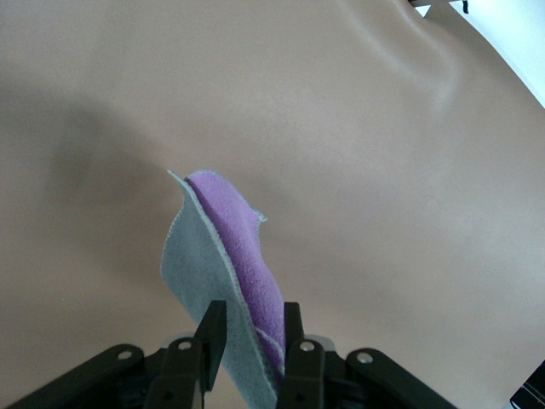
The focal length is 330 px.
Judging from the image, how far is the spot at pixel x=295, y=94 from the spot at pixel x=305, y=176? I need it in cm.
12.1 centimetres

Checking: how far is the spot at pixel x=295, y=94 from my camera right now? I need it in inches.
17.4 inches

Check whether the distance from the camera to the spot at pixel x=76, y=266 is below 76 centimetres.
yes

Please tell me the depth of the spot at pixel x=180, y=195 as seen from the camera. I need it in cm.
44.4 centimetres

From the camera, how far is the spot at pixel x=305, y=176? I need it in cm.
49.8 centimetres

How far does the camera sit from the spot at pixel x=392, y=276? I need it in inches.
25.7 inches

